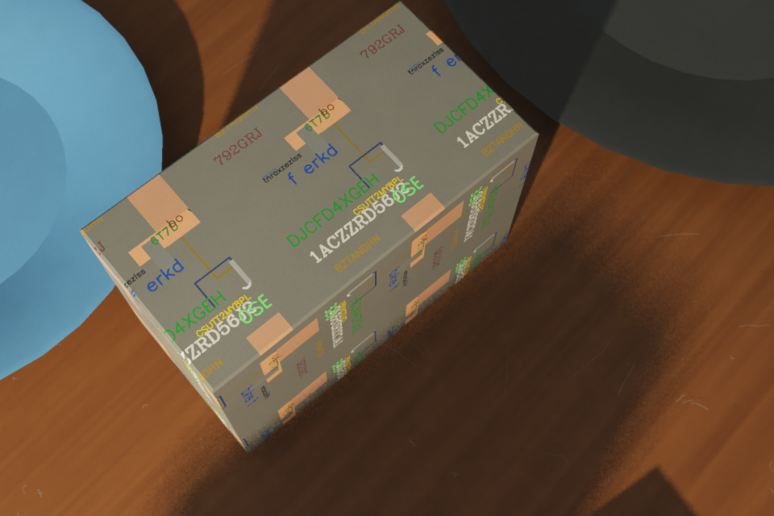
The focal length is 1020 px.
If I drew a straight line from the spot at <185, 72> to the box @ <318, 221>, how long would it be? 14.4 cm
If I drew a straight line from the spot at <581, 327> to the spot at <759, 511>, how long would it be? 8.5 cm
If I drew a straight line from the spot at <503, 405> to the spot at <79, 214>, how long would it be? 16.7 cm
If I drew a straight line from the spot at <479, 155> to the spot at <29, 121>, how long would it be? 18.9 cm
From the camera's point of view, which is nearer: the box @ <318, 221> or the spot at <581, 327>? the box @ <318, 221>
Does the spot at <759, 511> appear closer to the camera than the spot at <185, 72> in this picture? yep
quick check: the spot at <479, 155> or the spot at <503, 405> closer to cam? the spot at <479, 155>
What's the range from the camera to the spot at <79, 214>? 37.1 cm
